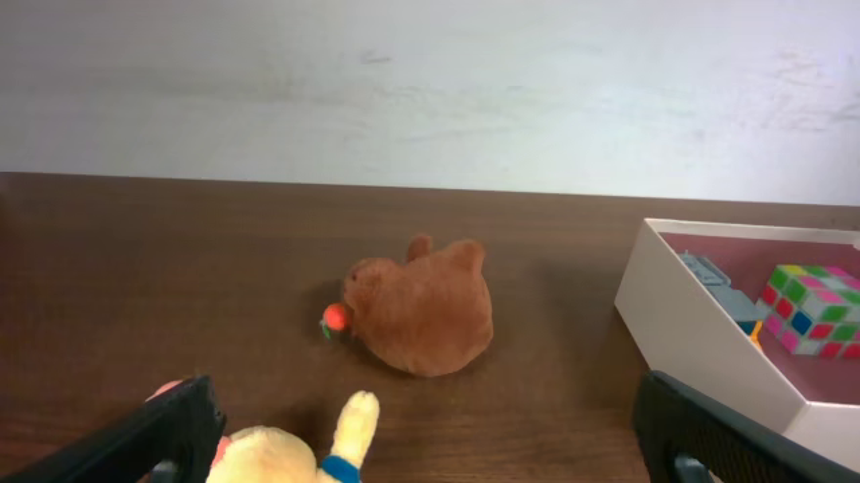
Q: If this image were projected onto a thin translucent screen, which side of the yellow plush toy at pixel (290, 455) would the cube at pixel (810, 309) seem to be on, right or left, to someone standing beside the projector?
A: right
Q: Should I advise someone starting from the brown plush animal at pixel (423, 311) to search to the left in the image for the cube at pixel (810, 309)?
A: no
Q: Should someone push the yellow plush toy at pixel (290, 455) leftward, as the camera sees it, to bring it within the gripper's reach?
A: no
Q: A graduated filter darkens the photo progressively toward its bottom edge. Which of the cube at pixel (810, 309) or the yellow plush toy at pixel (290, 455) gets darkened more?
A: the yellow plush toy
